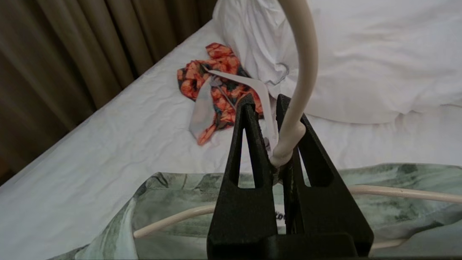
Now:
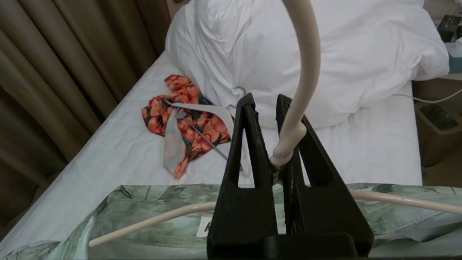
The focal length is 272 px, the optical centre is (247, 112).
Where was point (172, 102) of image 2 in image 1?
[209, 69]
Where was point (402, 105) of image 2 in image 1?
[461, 118]
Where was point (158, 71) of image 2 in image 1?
[201, 38]
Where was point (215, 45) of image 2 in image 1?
[266, 14]
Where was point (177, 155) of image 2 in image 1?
[204, 121]
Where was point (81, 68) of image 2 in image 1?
[127, 25]
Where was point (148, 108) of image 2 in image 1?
[184, 69]
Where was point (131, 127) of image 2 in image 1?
[164, 86]
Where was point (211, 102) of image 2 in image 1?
[250, 75]
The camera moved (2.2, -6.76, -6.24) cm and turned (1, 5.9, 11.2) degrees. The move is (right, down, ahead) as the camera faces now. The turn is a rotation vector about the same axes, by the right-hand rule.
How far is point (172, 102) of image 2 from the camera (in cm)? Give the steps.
Match in image 1: (209, 69)
Lens distortion: small
Corrected for the turn = (209, 69) rotated by (-1, -5.9, -11.2) degrees = (173, 84)
Disparity in y = 84 - 102 = -18 px
Pixels from centre = 84 - 112 = -28 px
Depth = (focal length × move down - pixels from centre × move ahead) / disparity = (272 × (-6.76) - (-28) × (-6.24)) / (-18) = (-1838.72 - 174.72) / (-18) = -2013.44 / (-18) = 111.9 cm
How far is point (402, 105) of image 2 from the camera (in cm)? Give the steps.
Match in image 1: (461, 118)
Lens distortion: small
Corrected for the turn = (461, 118) rotated by (-1, -5.9, -11.2) degrees = (417, 86)
Disparity in y = 86 - 105 = -19 px
Pixels from centre = 86 - 112 = -26 px
Depth = (focal length × move down - pixels from centre × move ahead) / disparity = (272 × (-6.76) - (-26) × (-6.24)) / (-19) = (-1838.72 - 162.24) / (-19) = -2000.96 / (-19) = 105.3 cm
